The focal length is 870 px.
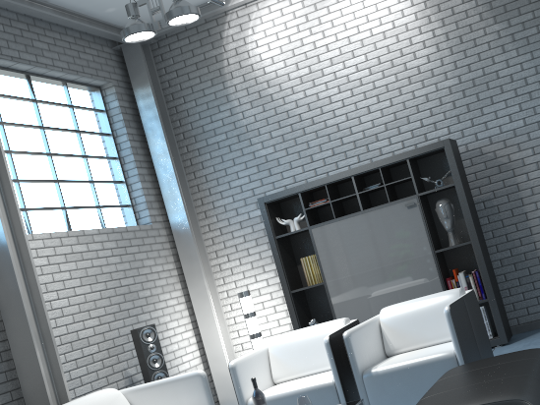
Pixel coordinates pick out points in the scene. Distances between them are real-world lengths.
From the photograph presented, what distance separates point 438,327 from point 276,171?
335 cm

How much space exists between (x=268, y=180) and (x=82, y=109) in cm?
194

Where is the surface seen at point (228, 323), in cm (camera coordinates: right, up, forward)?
(-43, -127, 918)

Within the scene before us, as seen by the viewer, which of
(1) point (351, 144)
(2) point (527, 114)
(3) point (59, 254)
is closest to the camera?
(3) point (59, 254)

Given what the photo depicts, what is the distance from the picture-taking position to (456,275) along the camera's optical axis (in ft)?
25.4

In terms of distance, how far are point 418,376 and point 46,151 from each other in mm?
4166

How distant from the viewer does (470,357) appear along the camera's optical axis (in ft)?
18.1

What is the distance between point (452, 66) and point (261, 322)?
10.6ft

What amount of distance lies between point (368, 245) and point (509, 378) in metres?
3.95

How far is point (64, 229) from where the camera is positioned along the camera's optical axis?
791 cm

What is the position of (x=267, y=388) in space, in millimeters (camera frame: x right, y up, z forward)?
(-20, -1367, 6395)

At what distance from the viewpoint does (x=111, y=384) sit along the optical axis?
751 centimetres

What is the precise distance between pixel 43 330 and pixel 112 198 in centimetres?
246

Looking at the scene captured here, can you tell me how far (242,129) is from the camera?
9090 millimetres

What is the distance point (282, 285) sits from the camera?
8.31m

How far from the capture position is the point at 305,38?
8818mm

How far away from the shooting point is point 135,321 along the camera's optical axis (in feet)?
26.6

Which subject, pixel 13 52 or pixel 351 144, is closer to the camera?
pixel 13 52

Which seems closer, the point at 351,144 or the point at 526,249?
the point at 526,249

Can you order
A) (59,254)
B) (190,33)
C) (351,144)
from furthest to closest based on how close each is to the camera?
1. (190,33)
2. (351,144)
3. (59,254)

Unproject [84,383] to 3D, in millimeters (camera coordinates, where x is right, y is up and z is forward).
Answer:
(-1487, -1464, 7176)

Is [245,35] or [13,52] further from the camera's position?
[245,35]

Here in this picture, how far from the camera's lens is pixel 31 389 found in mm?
6319
